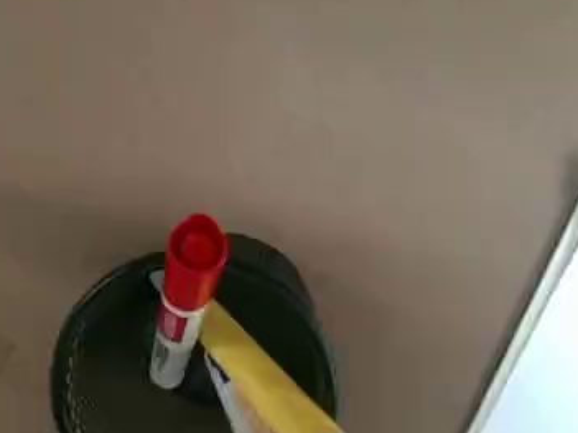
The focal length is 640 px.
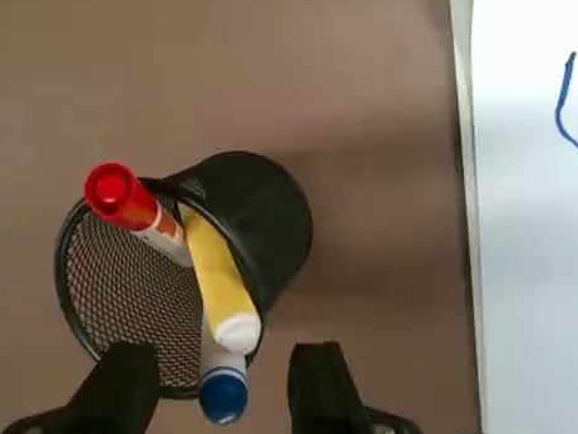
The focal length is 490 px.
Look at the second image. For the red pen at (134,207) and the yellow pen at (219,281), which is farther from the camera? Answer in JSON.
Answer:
{"value": "yellow pen"}
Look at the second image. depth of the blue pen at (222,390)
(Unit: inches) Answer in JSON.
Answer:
{"value_in": 5.6}
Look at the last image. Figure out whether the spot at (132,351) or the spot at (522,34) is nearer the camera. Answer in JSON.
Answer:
{"value": "spot at (132,351)"}
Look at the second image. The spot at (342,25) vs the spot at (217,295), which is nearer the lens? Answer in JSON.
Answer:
{"value": "spot at (217,295)"}
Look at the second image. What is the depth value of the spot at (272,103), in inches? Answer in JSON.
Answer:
{"value_in": 9.6}
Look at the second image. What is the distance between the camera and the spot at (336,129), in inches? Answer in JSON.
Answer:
{"value_in": 9.4}
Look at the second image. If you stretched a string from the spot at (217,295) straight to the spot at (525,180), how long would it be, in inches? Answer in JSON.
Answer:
{"value_in": 5.9}
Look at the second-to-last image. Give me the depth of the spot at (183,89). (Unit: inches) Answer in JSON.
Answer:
{"value_in": 10.9}
